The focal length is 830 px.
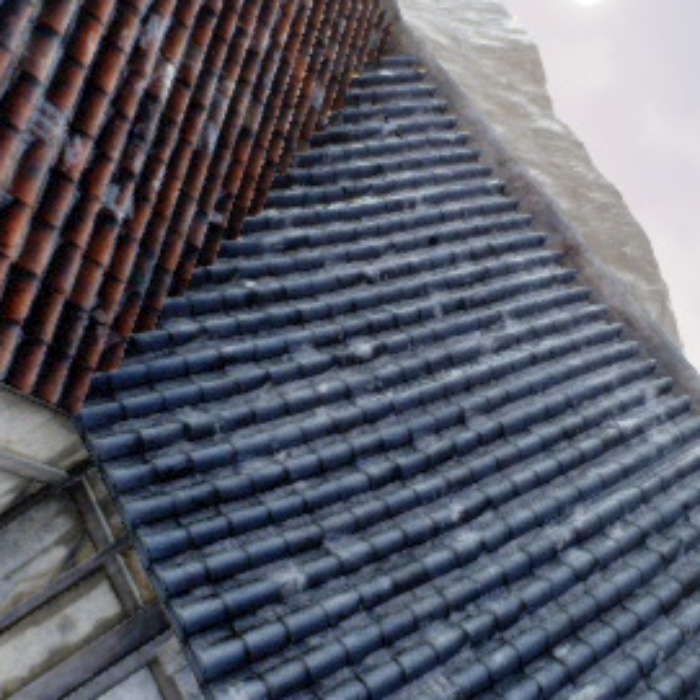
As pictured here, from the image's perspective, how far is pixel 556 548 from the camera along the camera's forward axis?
446 centimetres

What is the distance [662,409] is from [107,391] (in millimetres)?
3526

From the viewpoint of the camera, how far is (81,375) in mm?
3957

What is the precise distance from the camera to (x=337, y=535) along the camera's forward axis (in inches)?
160

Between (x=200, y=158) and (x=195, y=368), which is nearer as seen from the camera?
(x=195, y=368)

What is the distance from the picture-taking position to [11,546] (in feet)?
16.0

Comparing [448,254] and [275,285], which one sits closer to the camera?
[275,285]

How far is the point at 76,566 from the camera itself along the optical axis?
4695mm

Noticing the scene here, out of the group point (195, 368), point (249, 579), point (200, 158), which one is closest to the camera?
point (249, 579)

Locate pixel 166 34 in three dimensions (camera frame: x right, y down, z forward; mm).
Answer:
(-885, -1566, 4223)

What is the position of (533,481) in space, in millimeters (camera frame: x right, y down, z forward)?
(1075, 758, 4688)

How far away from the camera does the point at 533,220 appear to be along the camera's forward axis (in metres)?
6.34

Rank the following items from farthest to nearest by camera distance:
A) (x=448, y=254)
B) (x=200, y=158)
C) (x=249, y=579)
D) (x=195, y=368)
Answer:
(x=448, y=254) → (x=200, y=158) → (x=195, y=368) → (x=249, y=579)

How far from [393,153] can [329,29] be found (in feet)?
3.24

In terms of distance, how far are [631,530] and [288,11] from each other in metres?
3.87

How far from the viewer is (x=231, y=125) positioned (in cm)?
492

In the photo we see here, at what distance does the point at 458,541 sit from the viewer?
4299mm

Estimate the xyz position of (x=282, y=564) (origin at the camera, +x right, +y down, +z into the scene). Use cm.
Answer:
(-29, 99, 390)

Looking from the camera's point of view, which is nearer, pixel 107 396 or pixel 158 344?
pixel 107 396

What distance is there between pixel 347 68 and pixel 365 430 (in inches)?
129

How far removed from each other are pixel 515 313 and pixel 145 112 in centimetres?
271

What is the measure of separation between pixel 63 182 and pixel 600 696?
3436mm

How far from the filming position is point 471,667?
12.7ft
